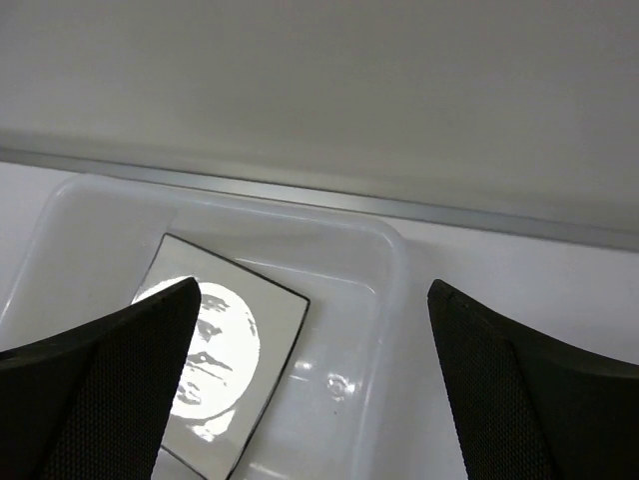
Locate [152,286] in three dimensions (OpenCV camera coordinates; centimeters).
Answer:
(-21.7, 6.1, 48.0)

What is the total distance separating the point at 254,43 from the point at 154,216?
25.3 centimetres

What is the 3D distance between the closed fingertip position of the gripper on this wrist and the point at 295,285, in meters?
0.310

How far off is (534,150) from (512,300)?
0.169 metres

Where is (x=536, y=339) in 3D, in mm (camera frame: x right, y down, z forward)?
(47, 23, 89)

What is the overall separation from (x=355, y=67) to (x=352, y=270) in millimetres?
221

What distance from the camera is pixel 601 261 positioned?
0.409 m

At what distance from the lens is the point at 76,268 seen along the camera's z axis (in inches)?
17.32

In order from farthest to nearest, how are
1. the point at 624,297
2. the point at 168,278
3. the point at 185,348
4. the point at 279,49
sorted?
the point at 168,278 → the point at 624,297 → the point at 279,49 → the point at 185,348

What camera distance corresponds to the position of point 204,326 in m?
0.453

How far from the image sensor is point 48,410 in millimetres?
70

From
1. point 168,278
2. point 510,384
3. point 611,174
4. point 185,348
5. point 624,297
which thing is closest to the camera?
point 510,384

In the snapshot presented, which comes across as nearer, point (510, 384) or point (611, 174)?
point (510, 384)

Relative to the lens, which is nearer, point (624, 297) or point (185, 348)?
point (185, 348)

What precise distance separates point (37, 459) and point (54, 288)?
430 millimetres

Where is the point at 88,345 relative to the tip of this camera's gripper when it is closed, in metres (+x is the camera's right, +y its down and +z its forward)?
(-0.045, 0.004, -0.066)

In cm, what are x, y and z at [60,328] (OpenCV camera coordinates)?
(-30.0, 10.2, 43.4)

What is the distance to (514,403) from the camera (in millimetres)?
80

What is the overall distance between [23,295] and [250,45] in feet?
1.132

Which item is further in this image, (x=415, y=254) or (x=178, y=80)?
(x=415, y=254)

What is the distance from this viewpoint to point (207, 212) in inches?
15.37

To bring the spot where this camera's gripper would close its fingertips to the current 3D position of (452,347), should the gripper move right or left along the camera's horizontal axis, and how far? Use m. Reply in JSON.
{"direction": "right", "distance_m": 0.044}

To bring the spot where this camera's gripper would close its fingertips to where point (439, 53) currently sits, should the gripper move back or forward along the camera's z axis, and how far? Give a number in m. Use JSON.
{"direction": "forward", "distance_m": 0.094}

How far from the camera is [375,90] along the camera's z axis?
0.291m

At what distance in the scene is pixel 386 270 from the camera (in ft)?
1.100

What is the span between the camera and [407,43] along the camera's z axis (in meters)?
0.241

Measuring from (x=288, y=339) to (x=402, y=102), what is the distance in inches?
10.71
